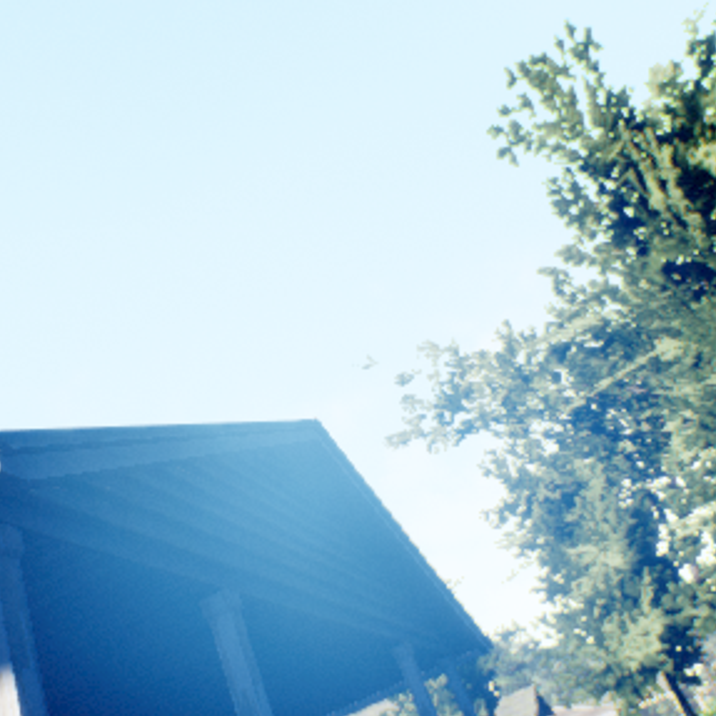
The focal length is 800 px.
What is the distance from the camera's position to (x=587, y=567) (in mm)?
19263

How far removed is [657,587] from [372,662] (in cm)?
1056

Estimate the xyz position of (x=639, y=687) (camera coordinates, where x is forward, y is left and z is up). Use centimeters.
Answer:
(1824, -641, -758)

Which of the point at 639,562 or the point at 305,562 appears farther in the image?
the point at 639,562

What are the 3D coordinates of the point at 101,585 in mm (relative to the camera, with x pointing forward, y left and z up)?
(5015, 1686, -1495)

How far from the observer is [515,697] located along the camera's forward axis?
59509 mm

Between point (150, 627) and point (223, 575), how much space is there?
2.36 ft

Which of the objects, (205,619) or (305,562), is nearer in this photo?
(205,619)

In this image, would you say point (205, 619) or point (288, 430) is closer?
point (205, 619)

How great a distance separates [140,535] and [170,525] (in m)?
0.50

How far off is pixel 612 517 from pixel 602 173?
14699 millimetres

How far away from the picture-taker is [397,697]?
1991cm

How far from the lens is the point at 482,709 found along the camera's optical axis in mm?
18880

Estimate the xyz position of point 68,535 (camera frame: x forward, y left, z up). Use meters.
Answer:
(4.42, 1.67, -1.03)

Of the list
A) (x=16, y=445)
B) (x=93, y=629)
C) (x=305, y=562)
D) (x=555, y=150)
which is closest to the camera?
(x=16, y=445)

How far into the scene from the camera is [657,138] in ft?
19.5

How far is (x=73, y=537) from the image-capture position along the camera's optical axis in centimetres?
446

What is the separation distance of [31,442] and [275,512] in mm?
4863

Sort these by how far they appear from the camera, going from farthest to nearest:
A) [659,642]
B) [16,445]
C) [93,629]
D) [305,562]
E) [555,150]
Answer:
[659,642]
[305,562]
[555,150]
[93,629]
[16,445]

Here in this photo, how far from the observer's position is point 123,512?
16.9 feet

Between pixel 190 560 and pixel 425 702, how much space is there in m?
5.49

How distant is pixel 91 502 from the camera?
190 inches

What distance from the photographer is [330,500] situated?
1000 cm
